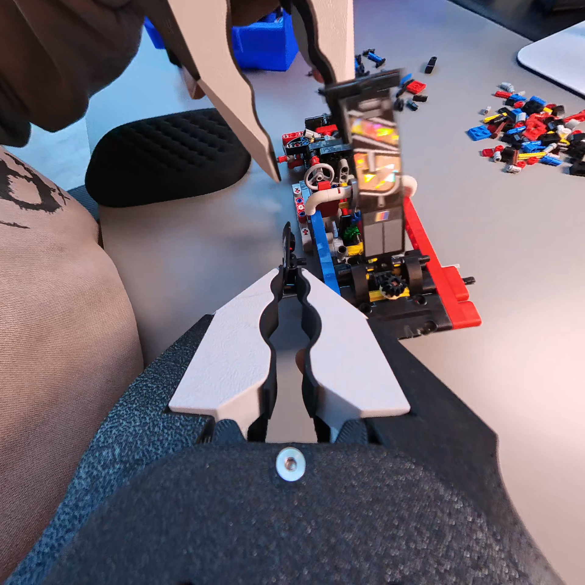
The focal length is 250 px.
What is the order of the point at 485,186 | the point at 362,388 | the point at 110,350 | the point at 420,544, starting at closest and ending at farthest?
1. the point at 420,544
2. the point at 362,388
3. the point at 110,350
4. the point at 485,186

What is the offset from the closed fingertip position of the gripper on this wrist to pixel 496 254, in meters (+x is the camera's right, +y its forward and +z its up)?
(0.169, 0.050, 0.017)

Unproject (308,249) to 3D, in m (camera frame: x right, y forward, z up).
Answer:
(0.014, 0.218, 0.038)

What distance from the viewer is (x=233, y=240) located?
9.28 inches

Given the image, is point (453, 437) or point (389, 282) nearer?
point (453, 437)

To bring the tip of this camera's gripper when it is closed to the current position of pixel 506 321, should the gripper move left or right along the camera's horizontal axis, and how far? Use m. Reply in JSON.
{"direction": "right", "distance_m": 0.157}

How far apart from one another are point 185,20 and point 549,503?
31.0 centimetres

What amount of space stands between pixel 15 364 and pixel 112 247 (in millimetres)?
158

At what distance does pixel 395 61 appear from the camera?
1.089 feet

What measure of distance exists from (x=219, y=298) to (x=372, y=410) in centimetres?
17.2

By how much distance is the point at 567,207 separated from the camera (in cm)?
21.4

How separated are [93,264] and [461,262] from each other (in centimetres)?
30.0

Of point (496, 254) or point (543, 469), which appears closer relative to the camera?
point (543, 469)

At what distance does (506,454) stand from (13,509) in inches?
9.75

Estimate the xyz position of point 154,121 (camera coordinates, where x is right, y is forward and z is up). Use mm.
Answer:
(-166, 294, 205)

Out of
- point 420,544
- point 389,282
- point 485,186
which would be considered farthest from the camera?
point 485,186

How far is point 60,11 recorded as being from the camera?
17.4cm

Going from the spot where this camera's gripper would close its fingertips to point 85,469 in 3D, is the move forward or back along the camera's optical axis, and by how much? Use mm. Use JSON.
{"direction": "back", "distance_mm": 100}

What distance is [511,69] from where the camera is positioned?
11.80 inches

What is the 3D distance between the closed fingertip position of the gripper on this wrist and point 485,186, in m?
0.22

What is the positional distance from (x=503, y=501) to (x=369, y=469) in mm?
27

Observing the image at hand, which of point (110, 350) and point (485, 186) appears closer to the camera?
point (110, 350)

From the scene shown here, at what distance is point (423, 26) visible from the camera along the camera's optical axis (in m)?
0.36

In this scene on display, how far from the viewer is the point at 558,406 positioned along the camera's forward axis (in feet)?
0.51

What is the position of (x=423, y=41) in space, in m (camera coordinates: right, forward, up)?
(0.184, 0.345, 0.352)

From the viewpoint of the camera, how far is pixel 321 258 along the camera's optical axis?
0.17 meters

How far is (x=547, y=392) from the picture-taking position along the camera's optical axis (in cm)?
16.0
